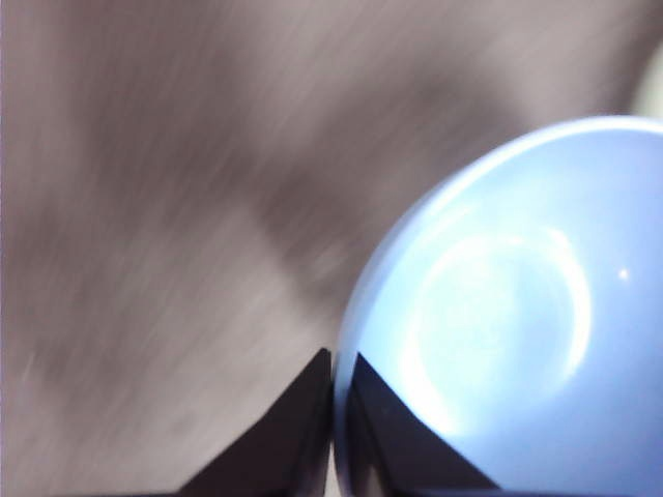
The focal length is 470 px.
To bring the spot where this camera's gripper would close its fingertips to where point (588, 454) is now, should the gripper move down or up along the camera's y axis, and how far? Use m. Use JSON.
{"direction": "down", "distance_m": 0.036}

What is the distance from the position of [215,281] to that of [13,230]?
7.5cm

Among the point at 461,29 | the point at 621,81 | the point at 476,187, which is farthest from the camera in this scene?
the point at 621,81

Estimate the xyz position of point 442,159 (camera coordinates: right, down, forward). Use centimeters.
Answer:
(4.7, -4.0, 21.2)

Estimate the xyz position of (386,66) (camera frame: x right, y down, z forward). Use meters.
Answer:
(0.021, -0.079, 0.205)

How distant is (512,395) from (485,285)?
39 millimetres

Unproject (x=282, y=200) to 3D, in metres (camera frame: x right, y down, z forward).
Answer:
(-0.024, -0.020, 0.195)

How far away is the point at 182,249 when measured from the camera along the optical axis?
0.187 meters

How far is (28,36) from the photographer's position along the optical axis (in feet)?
0.569

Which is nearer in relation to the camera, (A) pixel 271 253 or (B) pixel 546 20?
(A) pixel 271 253

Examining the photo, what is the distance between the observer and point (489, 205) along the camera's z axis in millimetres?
142

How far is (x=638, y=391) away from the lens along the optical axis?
6.08 inches

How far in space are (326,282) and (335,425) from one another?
0.101 meters

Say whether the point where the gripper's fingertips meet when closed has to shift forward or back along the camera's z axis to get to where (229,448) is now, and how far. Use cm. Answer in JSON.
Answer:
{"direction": "back", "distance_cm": 4.6}

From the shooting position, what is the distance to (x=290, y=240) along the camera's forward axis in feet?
0.643

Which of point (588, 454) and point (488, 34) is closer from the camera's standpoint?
point (588, 454)

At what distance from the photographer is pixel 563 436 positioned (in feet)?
0.505

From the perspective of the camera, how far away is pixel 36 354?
176 mm

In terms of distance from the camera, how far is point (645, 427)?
15.0 cm

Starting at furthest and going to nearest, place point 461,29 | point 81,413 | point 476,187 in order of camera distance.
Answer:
point 461,29 > point 81,413 > point 476,187

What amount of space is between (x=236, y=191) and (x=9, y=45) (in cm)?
9.7

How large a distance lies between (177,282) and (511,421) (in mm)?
133

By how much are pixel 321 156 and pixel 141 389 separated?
118 millimetres

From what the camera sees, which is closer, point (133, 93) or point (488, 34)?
point (133, 93)

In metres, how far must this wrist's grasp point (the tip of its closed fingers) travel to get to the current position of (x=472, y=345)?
0.055

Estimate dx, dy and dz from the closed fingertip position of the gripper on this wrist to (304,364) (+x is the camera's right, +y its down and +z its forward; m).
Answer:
(-0.016, 0.019, 0.074)

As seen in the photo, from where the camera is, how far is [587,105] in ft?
0.754
